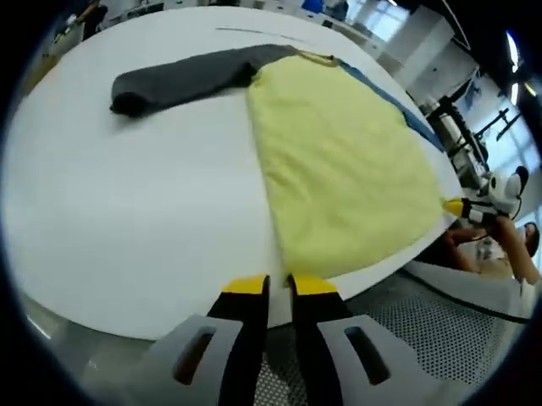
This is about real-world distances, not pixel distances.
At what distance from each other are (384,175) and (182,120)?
0.820 ft

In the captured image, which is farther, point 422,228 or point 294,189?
point 422,228

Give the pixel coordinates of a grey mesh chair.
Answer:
(440,339)

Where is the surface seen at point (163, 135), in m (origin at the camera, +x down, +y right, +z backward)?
(-0.064, -0.116, -0.144)

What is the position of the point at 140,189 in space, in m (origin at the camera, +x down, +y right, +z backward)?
(-0.008, -0.117, -0.119)

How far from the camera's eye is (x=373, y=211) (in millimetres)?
176

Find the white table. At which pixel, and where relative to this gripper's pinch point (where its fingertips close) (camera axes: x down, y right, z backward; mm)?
(127, 220), offset (-34, -120, 18)

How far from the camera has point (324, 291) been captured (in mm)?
87

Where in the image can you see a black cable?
(475, 307)

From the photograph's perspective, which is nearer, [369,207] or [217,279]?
[217,279]

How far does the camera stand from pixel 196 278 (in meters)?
0.11

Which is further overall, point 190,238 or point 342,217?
point 342,217

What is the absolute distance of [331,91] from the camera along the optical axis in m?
0.25

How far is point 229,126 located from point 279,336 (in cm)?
19.3

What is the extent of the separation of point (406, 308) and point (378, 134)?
0.817ft

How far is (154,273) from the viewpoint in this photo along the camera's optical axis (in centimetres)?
9.9

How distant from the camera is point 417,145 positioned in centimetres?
29.8

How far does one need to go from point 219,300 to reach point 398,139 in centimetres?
35.5

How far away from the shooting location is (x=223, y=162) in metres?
0.15

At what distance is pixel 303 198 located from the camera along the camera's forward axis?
15.6 centimetres
